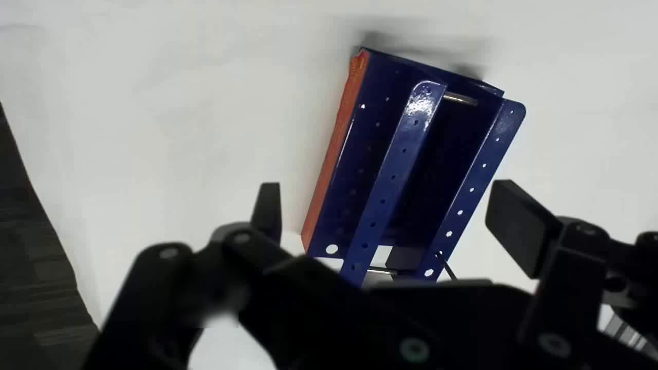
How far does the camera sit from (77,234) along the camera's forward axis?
31.0cm

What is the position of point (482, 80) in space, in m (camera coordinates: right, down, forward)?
(0.133, -0.093, 0.330)

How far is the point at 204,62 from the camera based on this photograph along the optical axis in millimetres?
275

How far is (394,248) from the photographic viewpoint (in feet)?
1.196

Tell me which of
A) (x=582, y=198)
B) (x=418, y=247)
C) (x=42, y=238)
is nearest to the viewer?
(x=418, y=247)

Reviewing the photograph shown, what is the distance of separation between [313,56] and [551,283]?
24.3 centimetres

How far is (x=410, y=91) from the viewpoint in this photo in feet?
0.837

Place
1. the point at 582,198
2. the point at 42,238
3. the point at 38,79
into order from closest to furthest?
the point at 38,79, the point at 582,198, the point at 42,238

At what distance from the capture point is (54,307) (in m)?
1.273

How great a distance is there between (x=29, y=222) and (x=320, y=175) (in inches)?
46.58

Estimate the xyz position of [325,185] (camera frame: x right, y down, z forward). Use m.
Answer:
(-0.005, -0.001, 0.306)

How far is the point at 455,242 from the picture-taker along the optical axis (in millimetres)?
314

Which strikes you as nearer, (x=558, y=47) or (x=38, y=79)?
(x=38, y=79)

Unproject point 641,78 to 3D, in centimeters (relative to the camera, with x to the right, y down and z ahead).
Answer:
(30.3, -10.6, 36.9)

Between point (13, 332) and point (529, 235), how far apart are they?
1.700m

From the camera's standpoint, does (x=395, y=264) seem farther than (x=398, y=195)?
Yes

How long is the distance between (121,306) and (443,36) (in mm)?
299

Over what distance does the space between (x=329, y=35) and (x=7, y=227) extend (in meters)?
1.275

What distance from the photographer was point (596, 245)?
0.104m

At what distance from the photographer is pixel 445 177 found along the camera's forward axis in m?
0.310

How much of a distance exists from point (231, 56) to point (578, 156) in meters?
0.363

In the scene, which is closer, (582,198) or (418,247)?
(418,247)

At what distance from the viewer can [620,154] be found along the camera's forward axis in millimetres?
410
